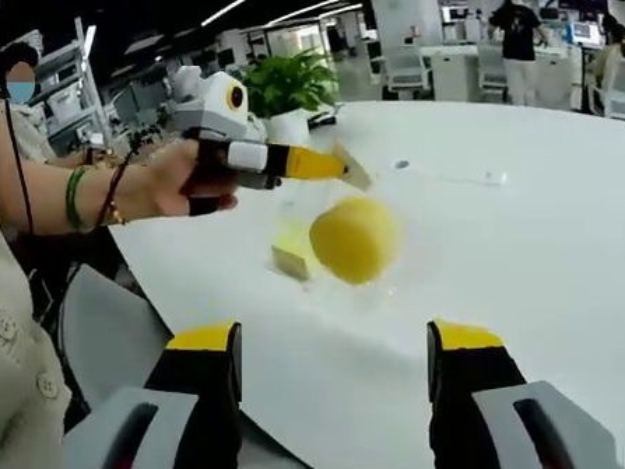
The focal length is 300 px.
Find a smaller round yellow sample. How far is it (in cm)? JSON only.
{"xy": [354, 238], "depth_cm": 24.1}
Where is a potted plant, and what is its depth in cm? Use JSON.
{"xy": [285, 87], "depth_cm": 88.3}
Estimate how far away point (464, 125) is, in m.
0.853
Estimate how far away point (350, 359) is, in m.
0.311
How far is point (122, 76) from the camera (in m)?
4.614
